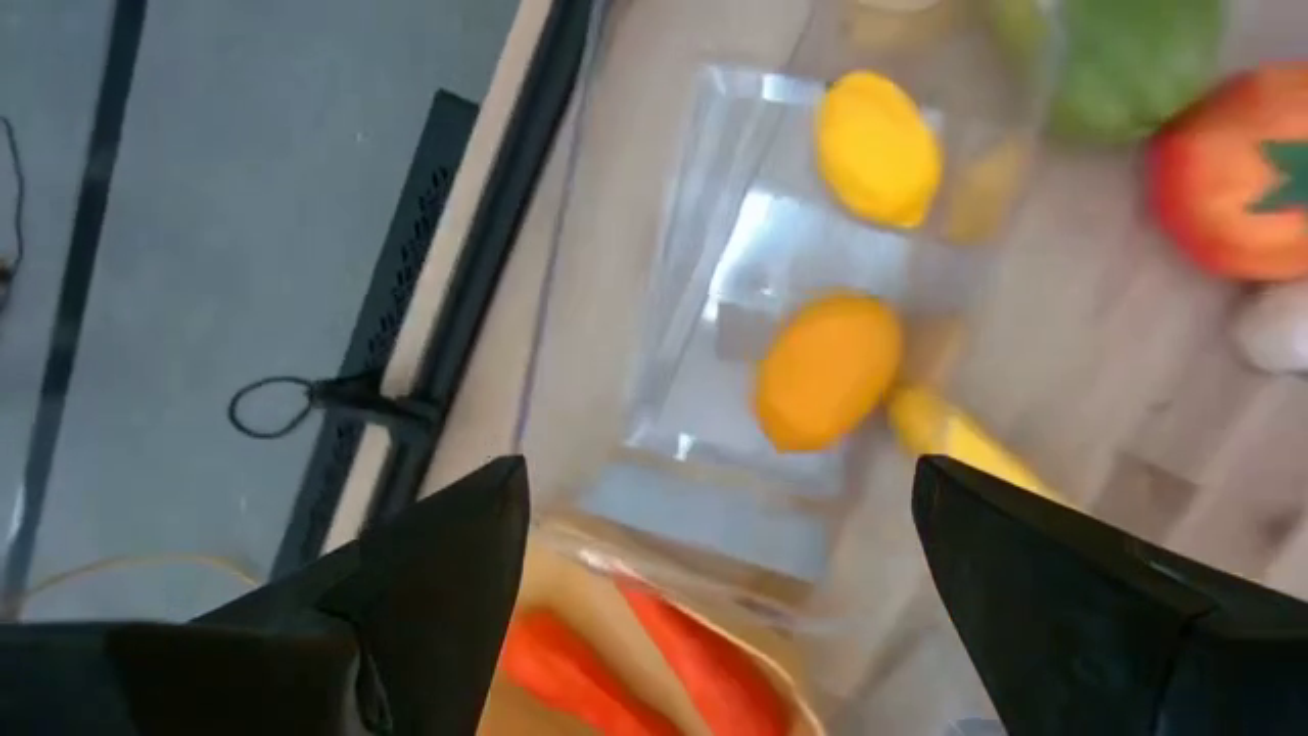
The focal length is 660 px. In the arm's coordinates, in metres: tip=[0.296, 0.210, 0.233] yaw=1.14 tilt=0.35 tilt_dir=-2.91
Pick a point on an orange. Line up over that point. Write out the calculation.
Orange: pixel (828, 369)
Where the gripper would land: (779, 389)
Error right in the image ≈ 0.021 m
Error up in the image ≈ 0.009 m
Image right, in the arm's axes = (cos(yaw), sin(yaw)) = (cos(1.14), sin(1.14)) = (0.418, 0.909)
Image up, in the arm's axes = (-sin(yaw), cos(yaw)) = (-0.909, 0.418)
Move = error right · image right + error up · image up = 0.021 · (0.418, 0.909) + 0.009 · (-0.909, 0.418) = (0.001, 0.023) m
New position = tip + move = (0.296, 0.210) + (0.001, 0.023) = (0.297, 0.233) m
Length of the move = √(0.001² + 0.023²) = 0.023 m
Already lined up (within 0.02 m)? 0.023 ≥ 0.02, so no
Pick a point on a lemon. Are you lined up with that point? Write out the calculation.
Lemon: pixel (879, 148)
Where the gripper would land: (779, 389)
Error right in the image ≈ 0.041 m
Error up in the image ≈ 0.102 m
Image right, in the arm's axes = (cos(yaw), sin(yaw)) = (cos(1.14), sin(1.14)) = (0.418, 0.909)
Image up, in the arm's axes = (-sin(yaw), cos(yaw)) = (-0.909, 0.418)
Move = error right · image right + error up · image up = 0.041 · (0.418, 0.909) + 0.102 · (-0.909, 0.418) = (-0.076, 0.080) m
New position = tip + move = (0.296, 0.210) + (-0.076, 0.080) = (0.220, 0.290) m
Length of the move = √((-0.076)² + 0.080²) = 0.110 m
Lined up (within 0.02 m)? 0.110 ≥ 0.02, so no
